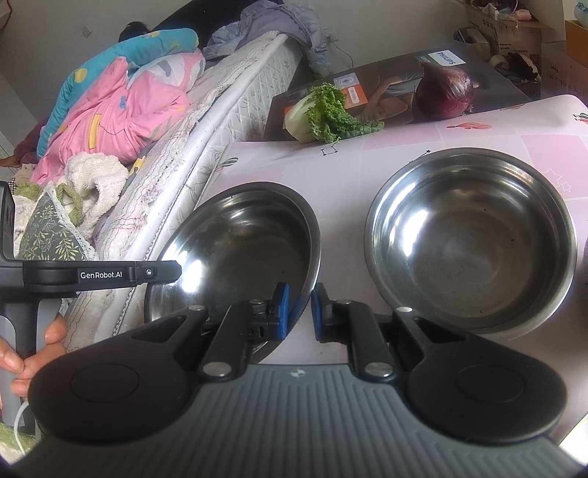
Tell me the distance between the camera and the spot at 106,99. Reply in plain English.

The spot at 106,99 is at a depth of 556 mm.

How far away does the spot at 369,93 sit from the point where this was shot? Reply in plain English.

Measured from the camera, the spot at 369,93 is 516 mm away.

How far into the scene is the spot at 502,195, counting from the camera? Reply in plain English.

The spot at 502,195 sits 186 mm from the camera.

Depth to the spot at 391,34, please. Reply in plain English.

Measured from the camera, the spot at 391,34 is 1248 mm away.

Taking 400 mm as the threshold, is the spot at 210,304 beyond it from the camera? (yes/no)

No

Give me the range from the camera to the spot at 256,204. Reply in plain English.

The estimated depth of the spot at 256,204 from the camera is 218 mm.

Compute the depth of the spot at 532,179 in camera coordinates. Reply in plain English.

The spot at 532,179 appears at a camera distance of 163 mm.

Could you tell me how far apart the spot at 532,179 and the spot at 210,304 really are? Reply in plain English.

Straight-line distance, the spot at 532,179 to the spot at 210,304: 285 mm.

